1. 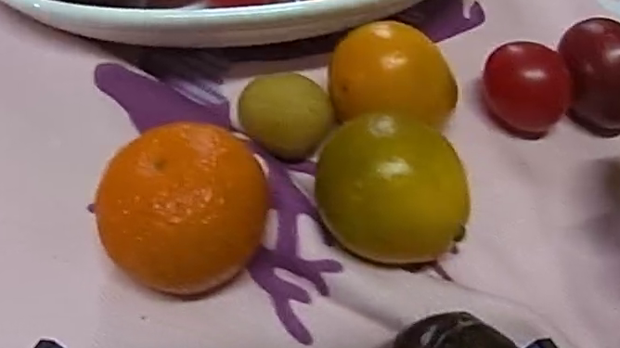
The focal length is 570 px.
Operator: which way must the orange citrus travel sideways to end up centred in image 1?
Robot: right
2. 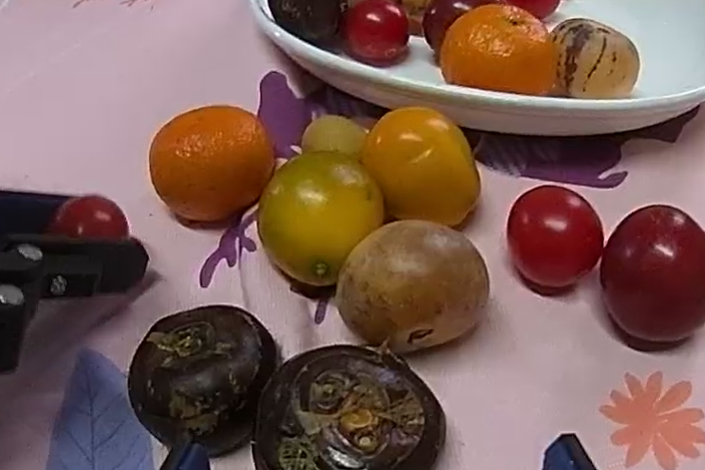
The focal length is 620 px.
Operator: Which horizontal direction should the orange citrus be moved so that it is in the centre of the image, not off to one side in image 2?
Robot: right
